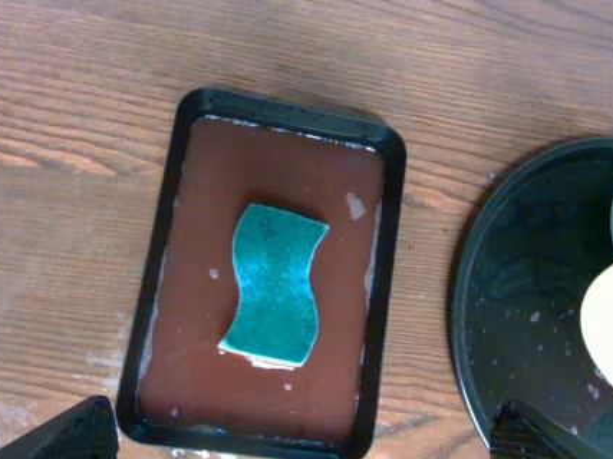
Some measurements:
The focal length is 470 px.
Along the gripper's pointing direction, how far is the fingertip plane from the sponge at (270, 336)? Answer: 22.2 cm
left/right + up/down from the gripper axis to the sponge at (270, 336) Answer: Left 2.6 cm, down 13.7 cm
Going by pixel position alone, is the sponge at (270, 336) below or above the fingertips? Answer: Above
